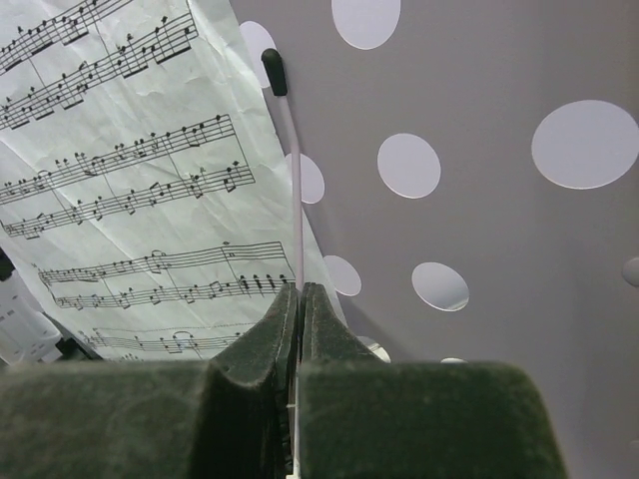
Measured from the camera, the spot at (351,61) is 10.4 cm away.
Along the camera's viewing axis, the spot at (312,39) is 10.7 cm out.
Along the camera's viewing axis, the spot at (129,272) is 21.4 cm out.
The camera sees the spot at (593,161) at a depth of 8.3 cm.
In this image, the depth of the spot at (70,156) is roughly 18.6 cm.
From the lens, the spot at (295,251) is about 15.8 cm away.
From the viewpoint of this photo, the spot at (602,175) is 8.4 cm away.
